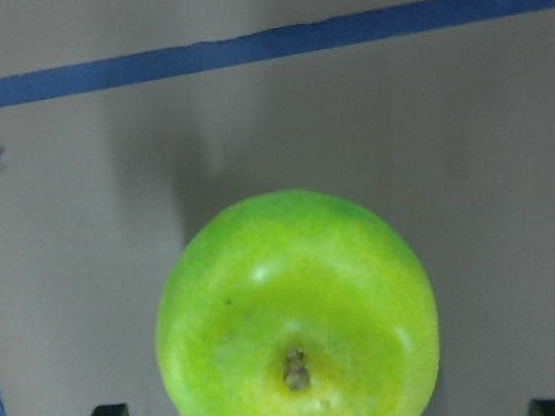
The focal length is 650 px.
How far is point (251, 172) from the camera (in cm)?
22.3
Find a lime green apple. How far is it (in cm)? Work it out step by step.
Position in the image: (296, 328)
Opposite edges: (171, 271), (427, 399)
Size in pixels = sqrt((427 - 171)**2 + (399 - 271)**2) = 286 px
Real size ~ 7.7 cm
Depth = focal length * real size / size in pixels = 650 * 7.7 / 286 = 17.5 cm
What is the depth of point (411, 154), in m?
0.221
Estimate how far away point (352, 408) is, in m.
0.170
